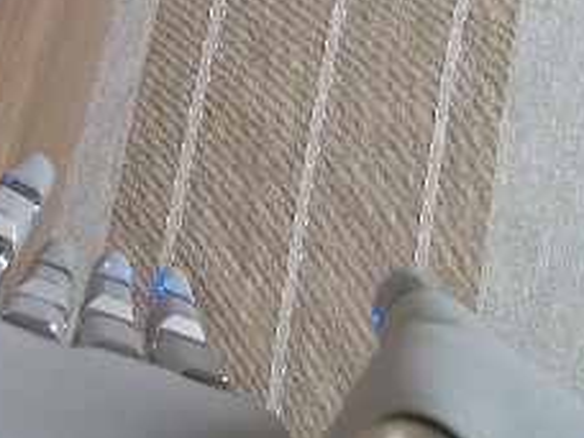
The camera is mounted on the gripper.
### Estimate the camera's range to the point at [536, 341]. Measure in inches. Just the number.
20.7

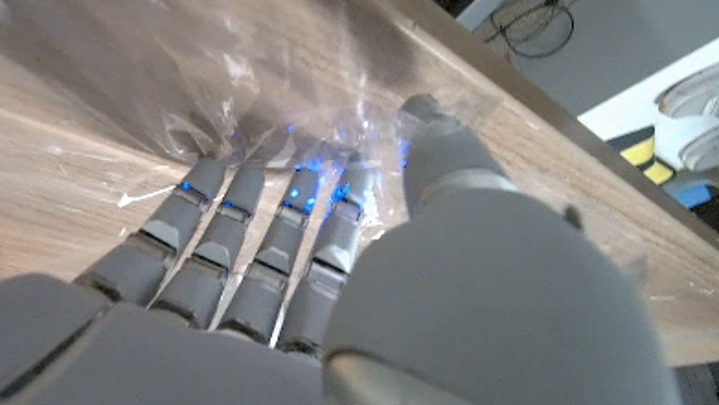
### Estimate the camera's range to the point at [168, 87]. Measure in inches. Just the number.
4.3

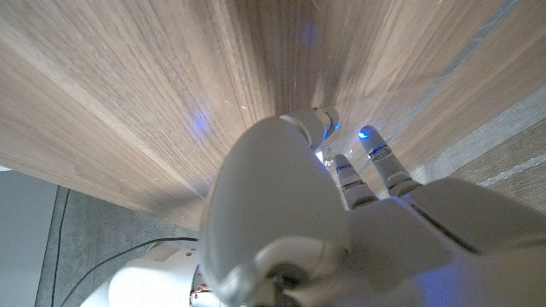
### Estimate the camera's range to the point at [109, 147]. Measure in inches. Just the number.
7.1

